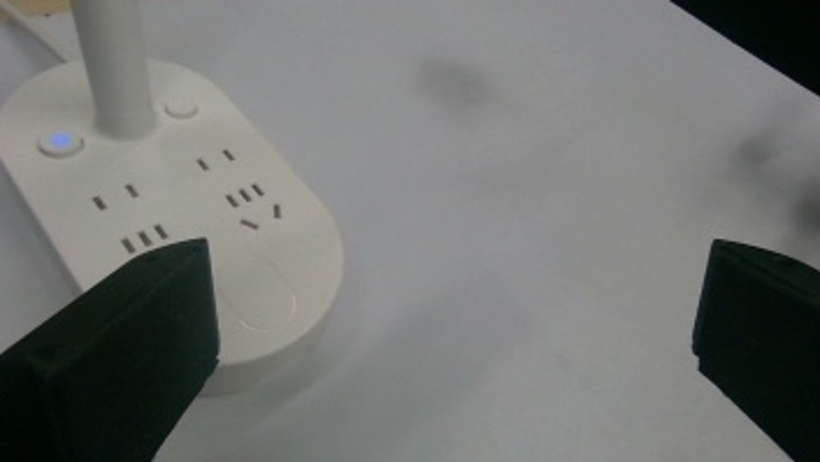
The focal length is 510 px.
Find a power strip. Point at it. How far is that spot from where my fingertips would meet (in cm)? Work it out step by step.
Where the fingertips would meet: at (452, 256), depth ≈ 11.4 cm
Power strip: at (126, 196), depth ≈ 20.3 cm
Forward = object depth − fingertip depth = 20.3 − 11.4 = 8.9 cm
Right of the fingertips ≈ -12.4 cm
Down from the fingertips ≈ -1.8 cm
Straight-line distance = √(forward² + right² + down²) = √(8.9² + (-12.4)² + (-1.8)²) = 15.4 cm
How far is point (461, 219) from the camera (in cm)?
29.0
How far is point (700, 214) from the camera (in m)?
0.355
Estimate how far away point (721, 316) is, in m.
0.082
